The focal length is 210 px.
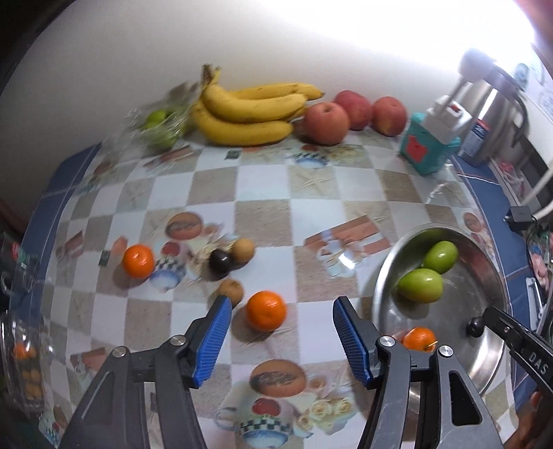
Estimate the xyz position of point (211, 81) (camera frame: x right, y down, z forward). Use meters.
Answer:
(-0.115, -0.268, 0.263)

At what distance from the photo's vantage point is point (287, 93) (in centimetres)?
28.4

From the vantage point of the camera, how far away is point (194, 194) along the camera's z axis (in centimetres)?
26.4

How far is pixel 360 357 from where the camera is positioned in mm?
70

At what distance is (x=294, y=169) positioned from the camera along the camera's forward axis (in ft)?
0.922

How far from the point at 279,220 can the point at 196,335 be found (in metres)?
0.182

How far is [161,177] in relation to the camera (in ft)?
0.919

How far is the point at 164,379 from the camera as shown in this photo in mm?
52

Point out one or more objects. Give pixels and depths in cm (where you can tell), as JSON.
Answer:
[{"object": "plastic box", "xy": [24, 359]}, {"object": "bowl", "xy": [387, 276], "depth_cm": 18.4}, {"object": "power strip", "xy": [447, 122]}, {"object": "dark fruit", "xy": [220, 260], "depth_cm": 20.6}, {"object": "orange", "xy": [265, 309], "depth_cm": 17.3}]

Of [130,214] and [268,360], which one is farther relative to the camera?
[130,214]

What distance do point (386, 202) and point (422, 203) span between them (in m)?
0.069

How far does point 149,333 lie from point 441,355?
0.825 feet

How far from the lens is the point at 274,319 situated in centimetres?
17.3

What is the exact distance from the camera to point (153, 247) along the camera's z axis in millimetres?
232

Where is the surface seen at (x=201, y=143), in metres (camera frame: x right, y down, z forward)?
(-0.136, -0.172, 0.320)

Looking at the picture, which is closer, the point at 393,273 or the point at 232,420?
the point at 232,420

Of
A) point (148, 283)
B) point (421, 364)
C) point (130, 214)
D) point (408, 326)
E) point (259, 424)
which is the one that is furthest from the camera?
point (130, 214)

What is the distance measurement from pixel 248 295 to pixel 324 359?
100mm
